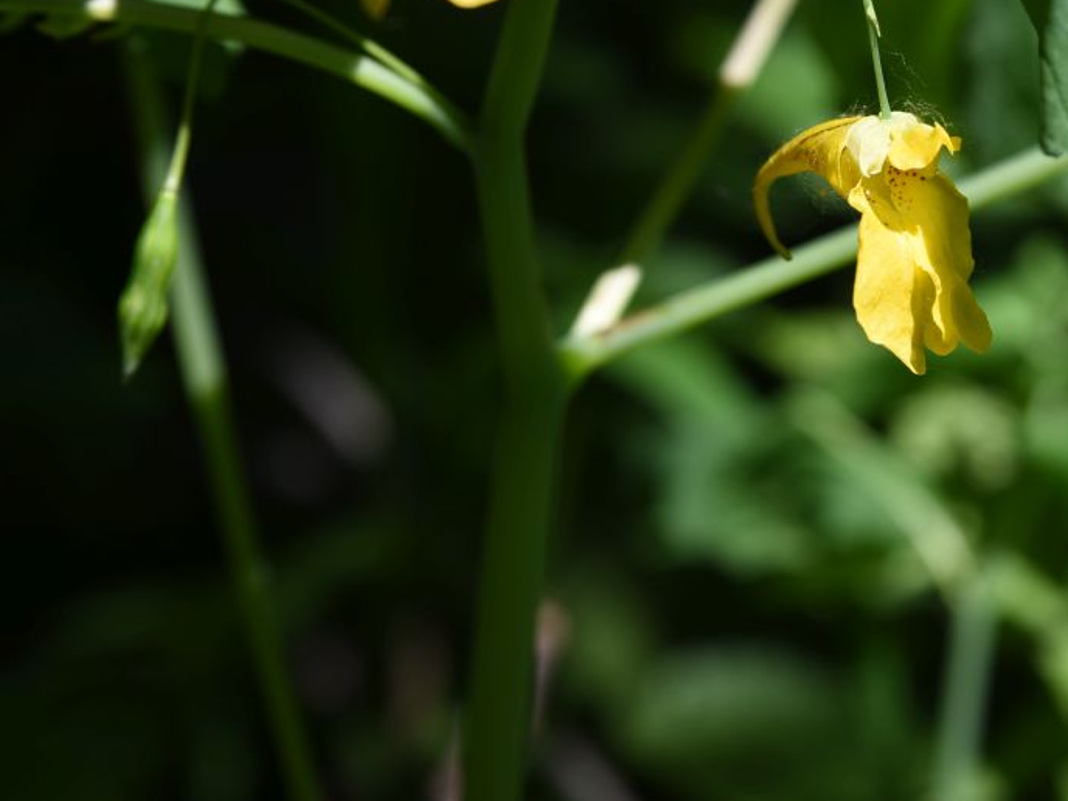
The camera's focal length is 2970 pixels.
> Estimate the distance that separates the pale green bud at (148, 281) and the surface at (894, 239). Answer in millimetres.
around 85 millimetres
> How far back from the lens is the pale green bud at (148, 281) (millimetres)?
around 326 millimetres
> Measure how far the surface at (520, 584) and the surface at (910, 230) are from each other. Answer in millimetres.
around 75 millimetres
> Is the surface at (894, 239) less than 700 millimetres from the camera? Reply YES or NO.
YES
